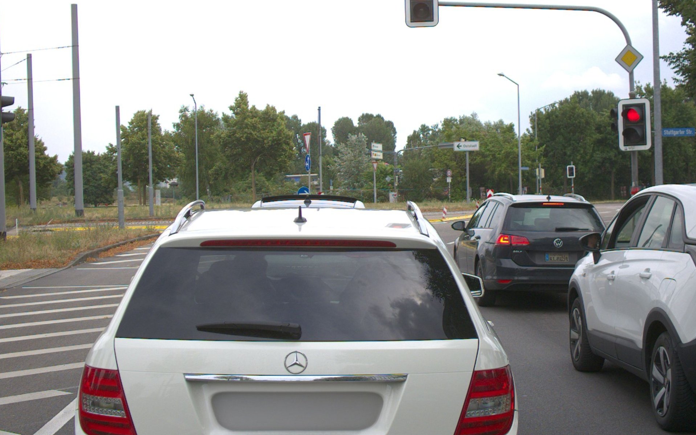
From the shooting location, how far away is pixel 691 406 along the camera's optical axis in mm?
7535

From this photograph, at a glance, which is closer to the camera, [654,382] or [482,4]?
[654,382]

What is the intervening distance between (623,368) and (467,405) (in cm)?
493

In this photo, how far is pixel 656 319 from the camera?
26.5ft

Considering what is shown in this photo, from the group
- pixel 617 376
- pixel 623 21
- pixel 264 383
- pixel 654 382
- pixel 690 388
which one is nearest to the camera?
pixel 264 383

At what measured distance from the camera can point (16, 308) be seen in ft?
52.0

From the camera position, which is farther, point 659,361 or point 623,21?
point 623,21

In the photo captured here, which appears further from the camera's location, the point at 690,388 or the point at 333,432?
the point at 690,388

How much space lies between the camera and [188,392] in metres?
4.24

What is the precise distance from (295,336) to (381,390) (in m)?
0.35

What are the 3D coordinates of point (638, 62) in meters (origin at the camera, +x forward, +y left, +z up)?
(23.97, -5.58, 2.96)

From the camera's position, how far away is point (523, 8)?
79.4 feet

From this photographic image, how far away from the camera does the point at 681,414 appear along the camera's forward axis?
7646 mm

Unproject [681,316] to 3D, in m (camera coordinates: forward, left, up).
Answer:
(7.68, -2.05, -0.61)

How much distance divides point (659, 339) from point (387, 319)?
4.11 meters

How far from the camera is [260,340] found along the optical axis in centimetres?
436

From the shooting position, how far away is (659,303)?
813 cm

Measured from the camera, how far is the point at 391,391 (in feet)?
14.2

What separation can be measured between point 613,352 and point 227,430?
18.7 feet

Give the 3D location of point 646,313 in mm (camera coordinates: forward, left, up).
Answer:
(8486, -2031, -647)

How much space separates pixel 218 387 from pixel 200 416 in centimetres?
12

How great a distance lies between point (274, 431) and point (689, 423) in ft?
13.7

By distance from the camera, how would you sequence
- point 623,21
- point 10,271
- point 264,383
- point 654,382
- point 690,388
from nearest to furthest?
point 264,383, point 690,388, point 654,382, point 10,271, point 623,21
